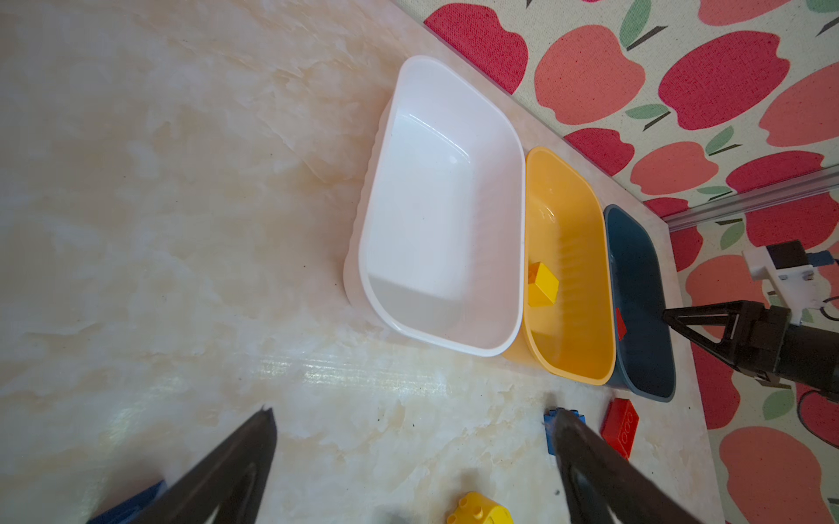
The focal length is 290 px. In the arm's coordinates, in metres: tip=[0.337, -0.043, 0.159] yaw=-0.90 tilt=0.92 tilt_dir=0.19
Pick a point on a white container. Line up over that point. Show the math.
White container: at (435, 257)
Spot straight below the gripper: (304, 388)
Offset right in the image ≈ 0.120 m
Offset up in the image ≈ 0.113 m
Image right, in the arm's axes = (cos(yaw), sin(yaw)) = (cos(-0.90), sin(-0.90)) = (0.622, -0.783)
Image up, in the arm's axes = (-sin(yaw), cos(yaw)) = (0.783, 0.622)
Move = offset right × image right + offset up × image up = 0.120 × (0.622, -0.783) + 0.113 × (0.783, 0.622) = (0.163, -0.024) m
Target = tip + move = (0.337, -0.043) + (0.163, -0.024) = (0.500, -0.067) m
Distance to move = √(0.163² + (-0.024)²) = 0.165 m
Lined up already (within 0.02 m)? 0.165 ≥ 0.02, so no
